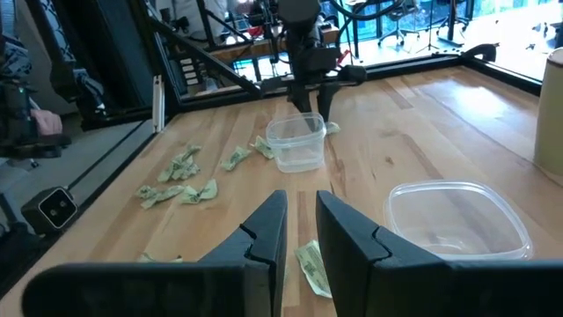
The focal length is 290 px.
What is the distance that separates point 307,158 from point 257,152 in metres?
0.119

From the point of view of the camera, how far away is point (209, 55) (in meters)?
0.724

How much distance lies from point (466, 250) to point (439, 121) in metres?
0.274

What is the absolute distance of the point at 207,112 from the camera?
2.411 ft

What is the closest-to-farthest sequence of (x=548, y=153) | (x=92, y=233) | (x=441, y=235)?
1. (x=441, y=235)
2. (x=548, y=153)
3. (x=92, y=233)

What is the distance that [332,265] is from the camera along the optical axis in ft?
0.285

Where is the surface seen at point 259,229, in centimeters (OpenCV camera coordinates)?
(-0.5, 1.8, 7.3)

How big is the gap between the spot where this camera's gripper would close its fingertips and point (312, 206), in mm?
236

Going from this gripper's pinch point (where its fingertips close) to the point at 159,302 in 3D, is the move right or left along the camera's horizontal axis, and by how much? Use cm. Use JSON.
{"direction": "left", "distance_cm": 2.6}

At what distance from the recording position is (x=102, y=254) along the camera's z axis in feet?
1.090

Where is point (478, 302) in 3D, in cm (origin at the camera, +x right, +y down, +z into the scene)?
(2.6, 1.9, 3.7)

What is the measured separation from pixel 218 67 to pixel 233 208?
0.478 meters

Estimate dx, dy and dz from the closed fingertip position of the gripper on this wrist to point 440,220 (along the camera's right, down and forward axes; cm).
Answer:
(13.8, 4.1, 15.5)

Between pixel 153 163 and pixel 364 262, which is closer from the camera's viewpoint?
pixel 364 262

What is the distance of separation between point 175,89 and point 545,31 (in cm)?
427.7

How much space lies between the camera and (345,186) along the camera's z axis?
36.2cm

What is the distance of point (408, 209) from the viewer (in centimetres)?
25.2

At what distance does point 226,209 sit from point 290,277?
0.139 meters

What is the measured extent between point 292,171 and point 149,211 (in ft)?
0.675

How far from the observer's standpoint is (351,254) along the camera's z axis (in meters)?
0.072

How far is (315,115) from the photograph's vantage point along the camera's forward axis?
1.382 ft

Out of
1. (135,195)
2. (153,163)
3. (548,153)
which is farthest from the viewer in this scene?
(153,163)

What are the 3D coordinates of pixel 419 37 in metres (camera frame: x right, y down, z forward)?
(1.874, -1.605, 3.827)

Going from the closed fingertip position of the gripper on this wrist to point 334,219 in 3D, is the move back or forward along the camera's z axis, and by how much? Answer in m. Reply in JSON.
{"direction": "back", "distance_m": 0.025}

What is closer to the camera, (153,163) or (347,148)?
(347,148)

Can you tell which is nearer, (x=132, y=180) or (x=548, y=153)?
(x=548, y=153)

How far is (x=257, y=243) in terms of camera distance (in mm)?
66
